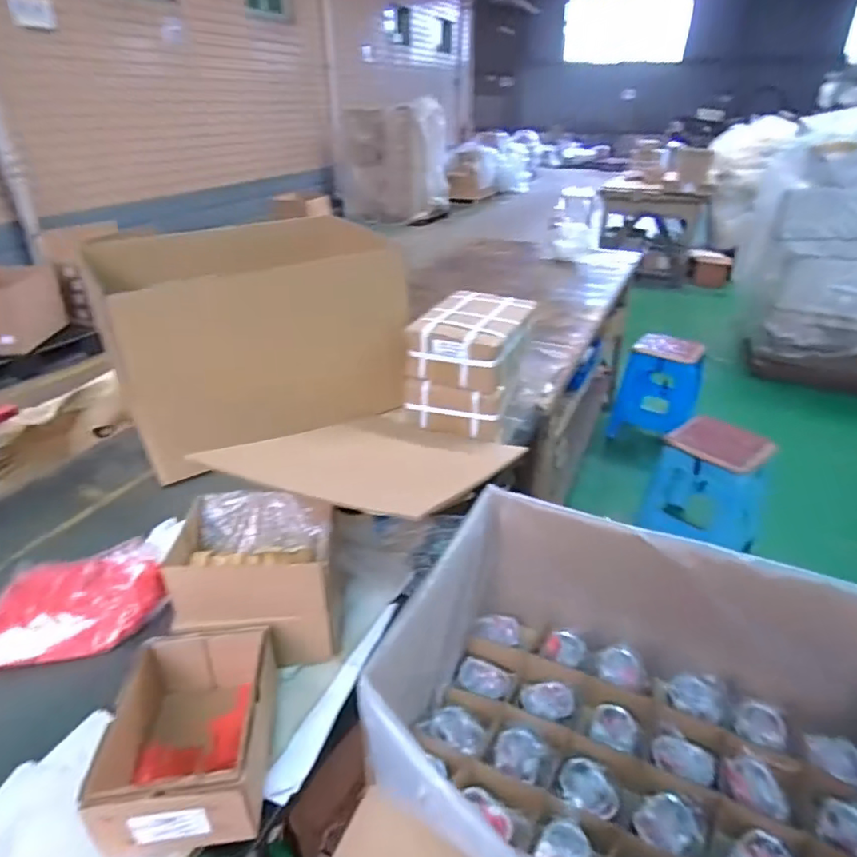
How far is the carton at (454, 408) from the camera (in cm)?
132.7
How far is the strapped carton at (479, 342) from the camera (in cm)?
127.0
